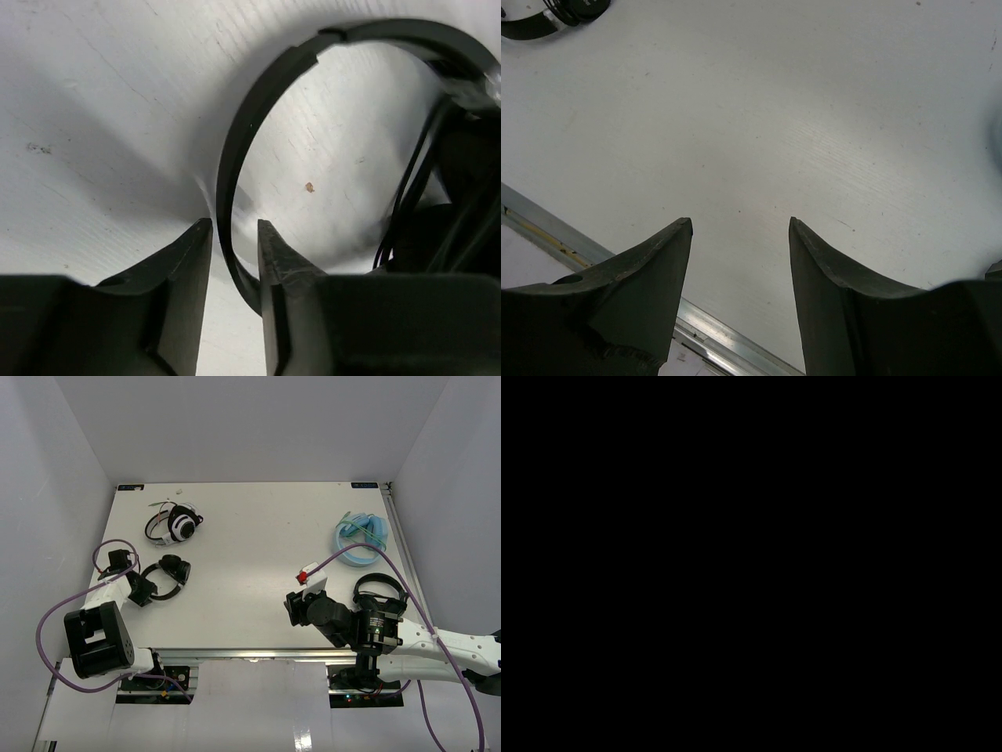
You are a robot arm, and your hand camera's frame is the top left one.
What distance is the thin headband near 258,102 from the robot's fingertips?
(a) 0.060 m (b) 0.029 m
(a) 0.060 m

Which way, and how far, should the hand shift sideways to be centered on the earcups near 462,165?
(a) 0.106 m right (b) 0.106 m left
(a) 0.106 m right

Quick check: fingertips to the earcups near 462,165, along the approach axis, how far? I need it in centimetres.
1.8 cm

